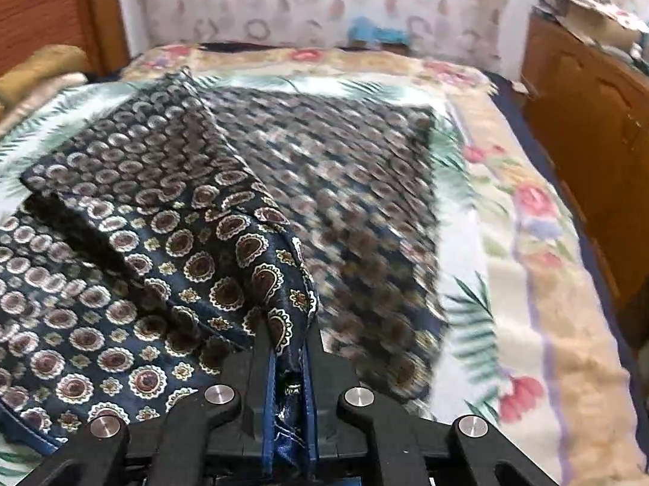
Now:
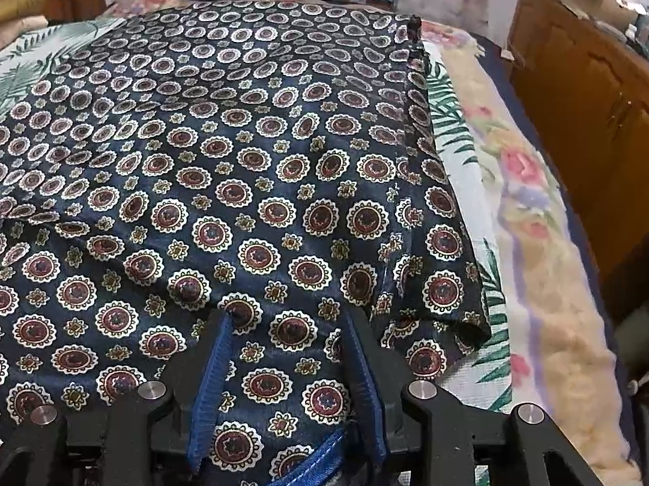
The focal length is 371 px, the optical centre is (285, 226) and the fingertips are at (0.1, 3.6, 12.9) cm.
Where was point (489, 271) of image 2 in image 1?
[481, 299]
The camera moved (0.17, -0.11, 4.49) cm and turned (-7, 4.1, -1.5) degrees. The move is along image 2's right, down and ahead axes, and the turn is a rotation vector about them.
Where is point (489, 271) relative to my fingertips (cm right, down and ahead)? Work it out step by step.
Match in image 1: (481, 299)
Lens distortion: noticeable, but triangulation still works here
Without the rotation = (481, 299) rotated by (7, -4.1, 1.5) degrees = (444, 256)
Disparity in x = 444 - 489 = -45 px
Pixels from centre = 444 - 285 = 159 px
Depth = (focal length * move right - pixels from centre * move ahead) / disparity = (371 * 0.17 - 159 * 4.49) / (-45) = (63.07 - 713.91) / (-45) = -650.84 / (-45) = 14.5 cm
Right of the camera ≈ 9.0 cm
Down from the camera ≈ 2.0 cm
Offset = (right, down, depth) - fingertips = (9.0, 2.0, 14.5) - (0.1, 3.6, 12.9) = (8.9, -1.6, 1.6) cm
Would closing now pinch that exact spot? no
